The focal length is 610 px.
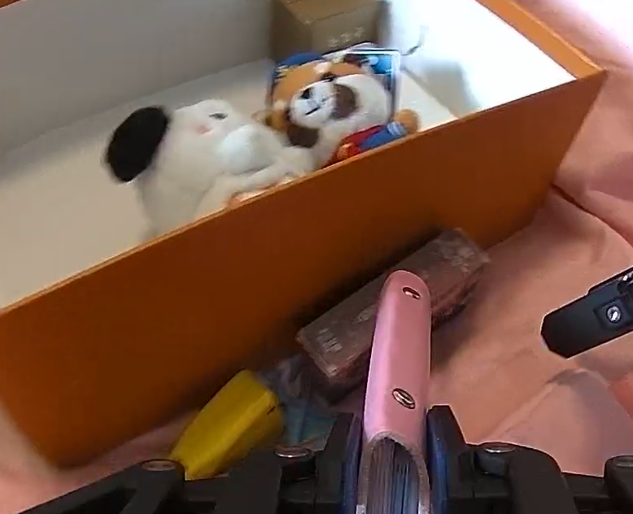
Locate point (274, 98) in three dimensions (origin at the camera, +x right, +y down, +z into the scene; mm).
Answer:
(-24, -88, 331)

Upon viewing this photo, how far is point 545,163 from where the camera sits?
295 millimetres

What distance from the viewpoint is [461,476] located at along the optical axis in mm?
101

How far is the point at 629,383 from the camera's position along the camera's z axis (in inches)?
10.01

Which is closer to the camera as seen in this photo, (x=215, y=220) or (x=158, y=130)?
(x=215, y=220)

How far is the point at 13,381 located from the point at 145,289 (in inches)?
2.15

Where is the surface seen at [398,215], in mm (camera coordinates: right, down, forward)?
(33, -17, 246)

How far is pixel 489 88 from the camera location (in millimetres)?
338

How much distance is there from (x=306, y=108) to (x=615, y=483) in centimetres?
25.5

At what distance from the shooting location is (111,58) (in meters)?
0.352

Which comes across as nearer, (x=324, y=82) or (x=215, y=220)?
(x=215, y=220)

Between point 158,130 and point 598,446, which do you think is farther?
point 158,130

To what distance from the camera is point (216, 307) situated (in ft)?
0.707

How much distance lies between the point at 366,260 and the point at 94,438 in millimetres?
136

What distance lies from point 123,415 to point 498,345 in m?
0.173

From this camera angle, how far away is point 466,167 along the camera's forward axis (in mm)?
250

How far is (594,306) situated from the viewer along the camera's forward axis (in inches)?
7.71

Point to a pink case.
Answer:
(395, 363)

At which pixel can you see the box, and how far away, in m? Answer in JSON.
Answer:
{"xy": [268, 265], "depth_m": 0.216}
